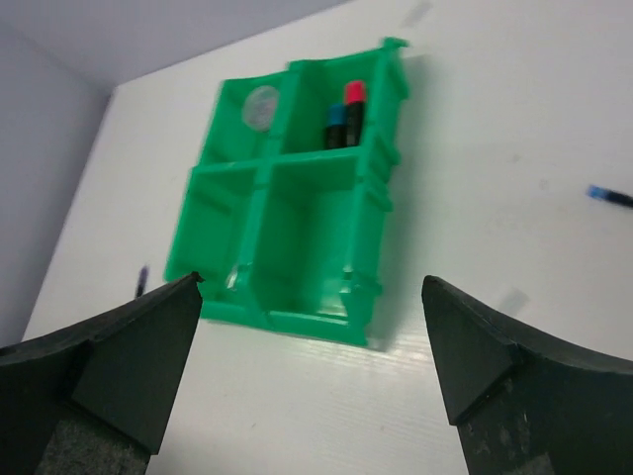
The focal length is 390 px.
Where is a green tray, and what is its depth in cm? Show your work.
Location: (282, 222)
Edges: (265, 328), (309, 61)
Size in pixels = sqrt((309 - 265)^2 + (328 - 61)^2) = 271 px
True size: about 31.4 cm
Distance from the camera = focal length * true size / size in pixels = 390 * 31.4 / 271 = 45.2 cm
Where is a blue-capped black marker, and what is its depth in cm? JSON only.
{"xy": [598, 193], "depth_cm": 32.6}
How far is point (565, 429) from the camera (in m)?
0.06
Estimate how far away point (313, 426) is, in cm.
38.0
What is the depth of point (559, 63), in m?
0.38
